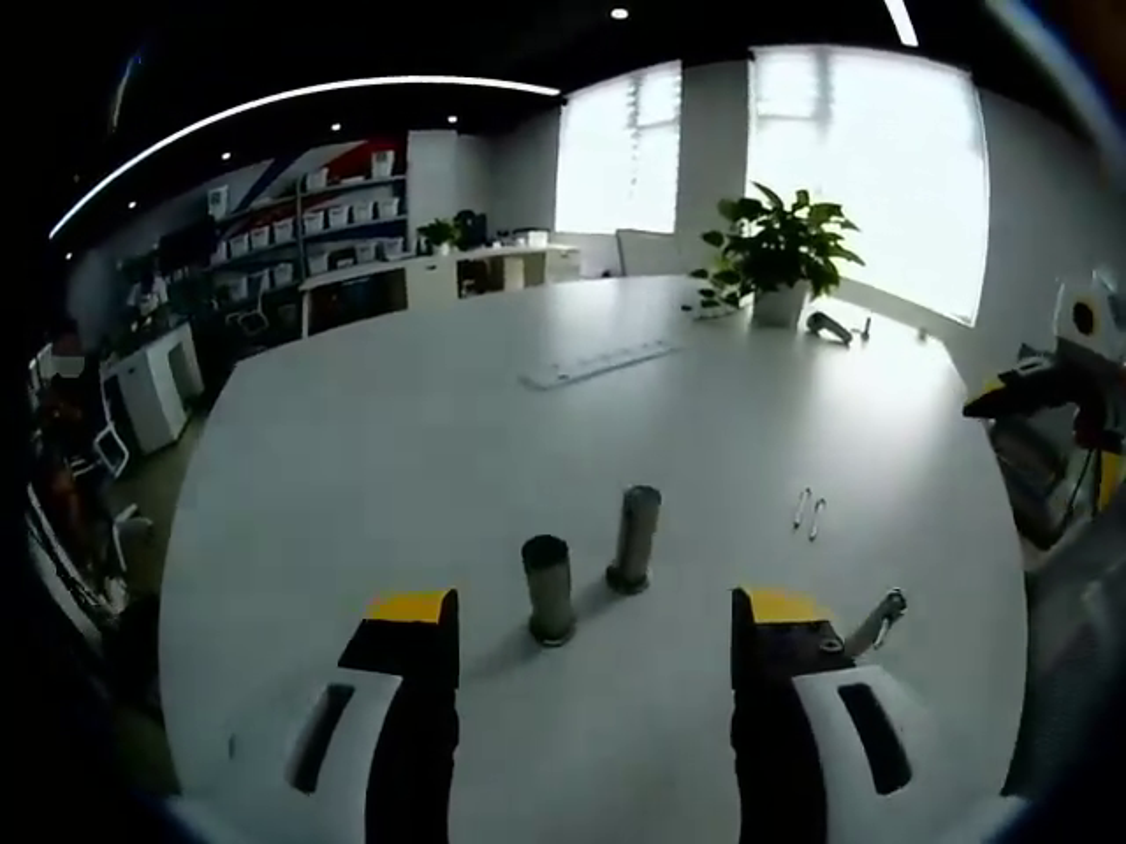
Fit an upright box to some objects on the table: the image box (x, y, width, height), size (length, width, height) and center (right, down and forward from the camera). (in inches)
black cylindrical object: [521, 535, 54, 112], [0.9, 0.7, 2.5], [-0.3, 3.2, 6.2] in
black cylindrical object: [607, 485, 55, 109], [0.7, 0.7, 2.5], [1.4, 2.6, 7.2] in

